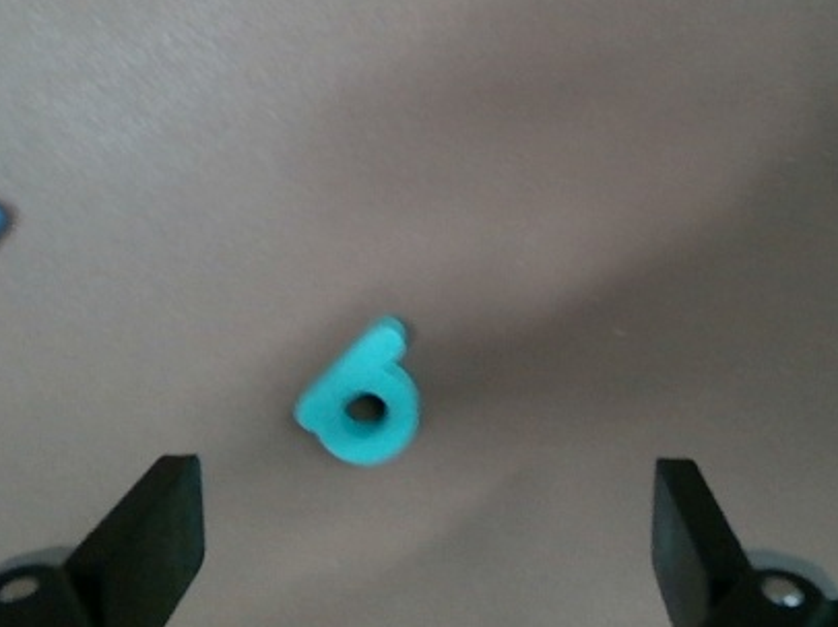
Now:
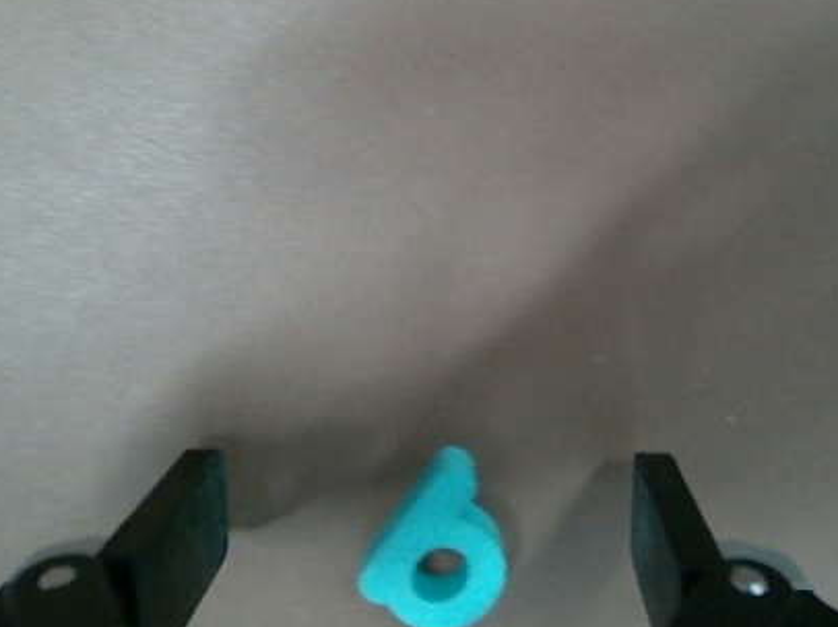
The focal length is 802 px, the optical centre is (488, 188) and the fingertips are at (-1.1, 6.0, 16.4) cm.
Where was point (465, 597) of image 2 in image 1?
[382, 437]
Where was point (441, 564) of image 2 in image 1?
[365, 406]
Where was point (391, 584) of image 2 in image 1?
[322, 416]
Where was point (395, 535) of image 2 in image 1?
[330, 376]
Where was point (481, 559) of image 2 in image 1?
[399, 408]
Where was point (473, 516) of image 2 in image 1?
[397, 373]
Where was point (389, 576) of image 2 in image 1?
[321, 409]
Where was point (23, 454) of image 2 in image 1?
[45, 264]
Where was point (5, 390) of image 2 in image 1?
[37, 209]
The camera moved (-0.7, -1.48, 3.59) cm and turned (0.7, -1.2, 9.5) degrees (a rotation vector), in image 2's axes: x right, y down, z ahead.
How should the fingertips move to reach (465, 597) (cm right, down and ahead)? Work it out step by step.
Same point in image 1: (382, 437)
Lens distortion: small
Without the rotation = (382, 437) rotated by (-0.7, 1.2, -9.5) degrees = (442, 460)
Disparity in y = 460 − 597 = -137 px
Pixels from centre = 460 − 188 = 272 px
Depth = (focal length × move down − pixels from centre × move ahead) / disparity = (802 × (-1.48) − 272 × 3.59) / (-137) = (-1186.96 − 976.48) / (-137) = -2163.44 / (-137) = 15.8 cm
Right of the camera = (x − centre x) × depth / focal length = (465 − 488) × 15.8 / 802 = -0.5 cm
Down from the camera = (y − centre y) × depth / focal length = (597 − 188) × 15.8 / 802 = 8.1 cm
Offset = (right, down, depth) − fingertips = (-0.5, 8.1, 15.8) − (-1.1, 6.0, 16.4) = (0.6, 2.1, -0.6) cm
Would closing now pinch that exact spot? no
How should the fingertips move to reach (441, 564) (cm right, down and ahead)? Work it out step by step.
Same point in image 1: (365, 406)
Lens distortion: small
Without the rotation = (365, 406) rotated by (-0.7, 1.2, -9.5) degrees = (420, 432)
Disparity in y = 432 − 564 = -132 px
Pixels from centre = 432 − 188 = 244 px
Depth = (focal length × move down − pixels from centre × move ahead) / disparity = (802 × (-1.48) − 244 × 3.59) / (-132) = (-1186.96 − 875.96) / (-132) = -2062.92 / (-132) = 15.6 cm
Right of the camera = (x − centre x) × depth / focal length = (441 − 488) × 15.6 / 802 = -0.9 cm
Down from the camera = (y − centre y) × depth / focal length = (564 − 188) × 15.6 / 802 = 7.3 cm
Offset = (right, down, depth) − fingertips = (-0.9, 7.3, 15.6) − (-1.1, 6.0, 16.4) = (0.2, 1.3, -0.8) cm
Would closing now pinch that exact spot? maybe
